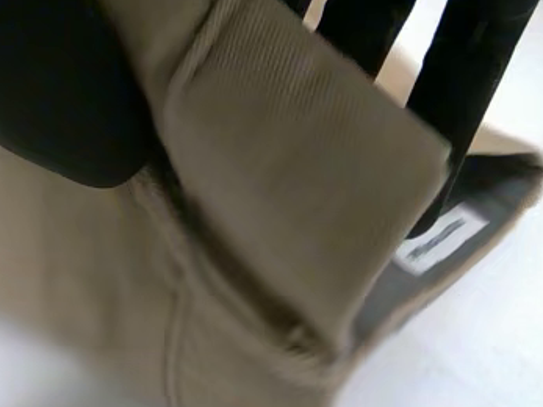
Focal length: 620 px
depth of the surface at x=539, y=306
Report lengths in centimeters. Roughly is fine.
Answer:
roughly 29 centimeters
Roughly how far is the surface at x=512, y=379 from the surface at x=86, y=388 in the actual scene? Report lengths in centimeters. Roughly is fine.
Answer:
roughly 17 centimeters
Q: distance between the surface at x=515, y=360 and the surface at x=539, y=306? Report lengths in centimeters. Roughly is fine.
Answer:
roughly 4 centimeters
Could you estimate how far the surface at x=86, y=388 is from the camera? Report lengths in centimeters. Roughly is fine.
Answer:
roughly 17 centimeters
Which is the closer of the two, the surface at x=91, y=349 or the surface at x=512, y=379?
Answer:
the surface at x=91, y=349
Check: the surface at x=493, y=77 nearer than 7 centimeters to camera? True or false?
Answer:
false
